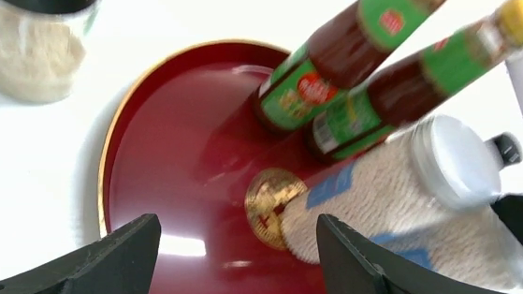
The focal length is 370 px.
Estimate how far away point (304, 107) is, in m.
0.291
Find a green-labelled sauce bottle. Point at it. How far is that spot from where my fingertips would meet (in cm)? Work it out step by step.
Where the fingertips would meet: pixel (236, 223), depth ≈ 14.9 cm
Green-labelled sauce bottle: pixel (352, 45), depth ≈ 23.8 cm
Forward = object depth − fingertip depth = 23.8 − 14.9 = 8.9 cm
Right of the fingertips ≈ 7.3 cm
Down from the fingertips ≈ -10.6 cm
Straight-line distance = √(forward² + right² + down²) = √(8.9² + 7.3² + (-10.6)²) = 15.6 cm
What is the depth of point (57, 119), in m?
0.244
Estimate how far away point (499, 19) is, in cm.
21.5
